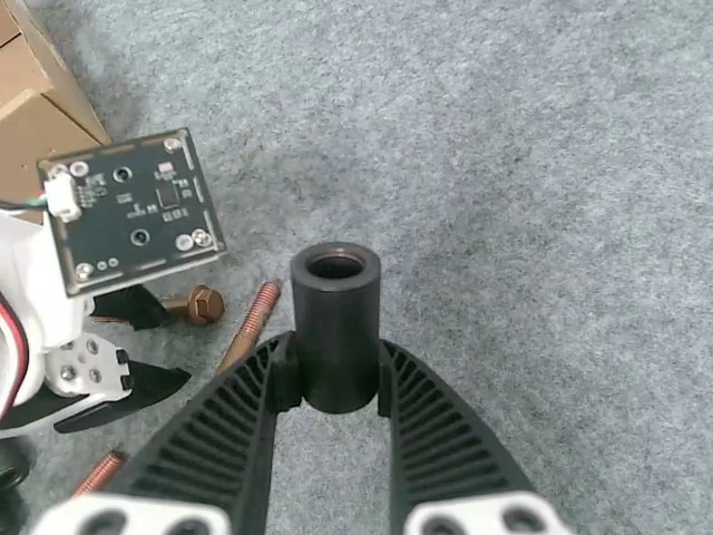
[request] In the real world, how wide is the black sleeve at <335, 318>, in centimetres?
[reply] Approximately 2.0 cm.
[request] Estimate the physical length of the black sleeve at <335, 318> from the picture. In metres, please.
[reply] 0.043 m end to end.
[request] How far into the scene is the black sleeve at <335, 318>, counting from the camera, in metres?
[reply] 0.110 m.
